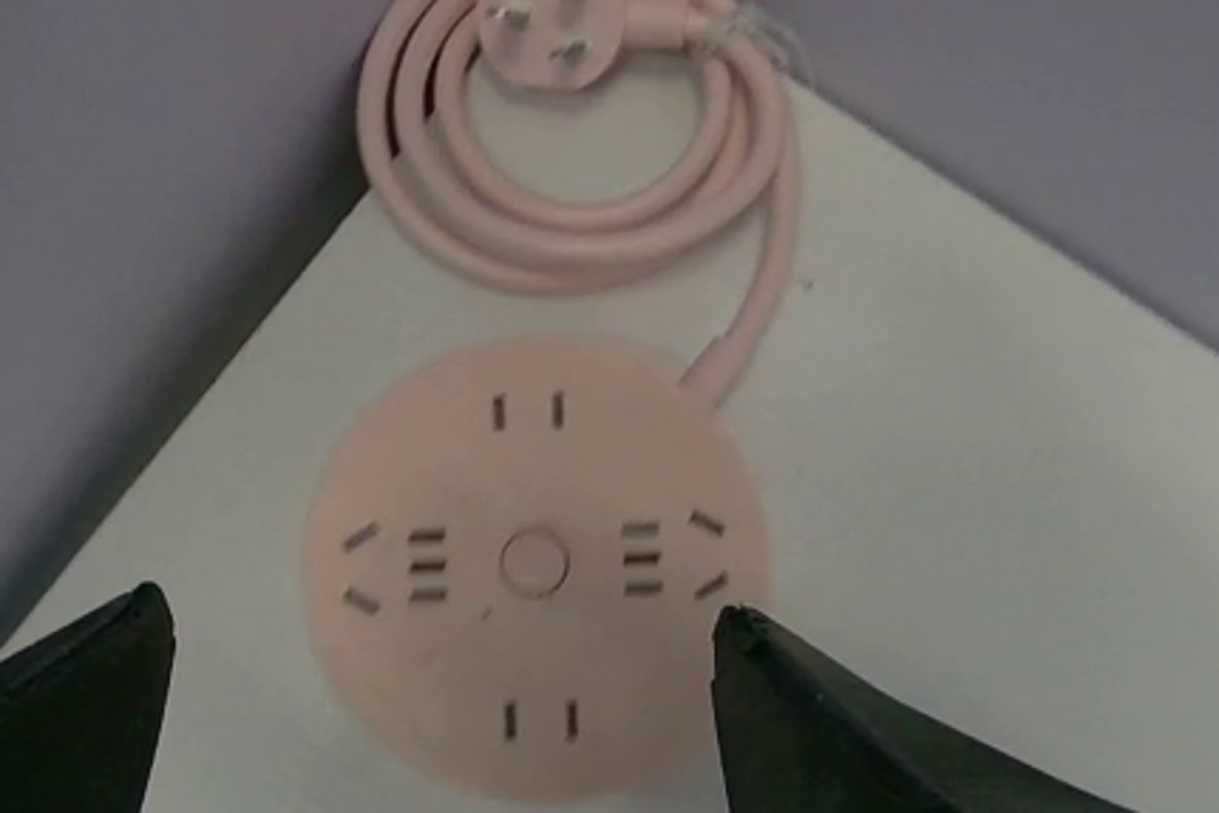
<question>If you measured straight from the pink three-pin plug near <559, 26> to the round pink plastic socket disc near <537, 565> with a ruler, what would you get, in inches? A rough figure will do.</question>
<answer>approx. 5 in</answer>
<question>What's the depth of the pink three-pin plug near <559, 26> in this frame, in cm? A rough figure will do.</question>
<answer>approx. 27 cm</answer>
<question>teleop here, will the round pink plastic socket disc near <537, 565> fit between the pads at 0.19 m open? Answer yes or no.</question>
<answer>yes</answer>
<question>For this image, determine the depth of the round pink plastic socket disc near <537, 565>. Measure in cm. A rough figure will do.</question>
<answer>approx. 25 cm</answer>
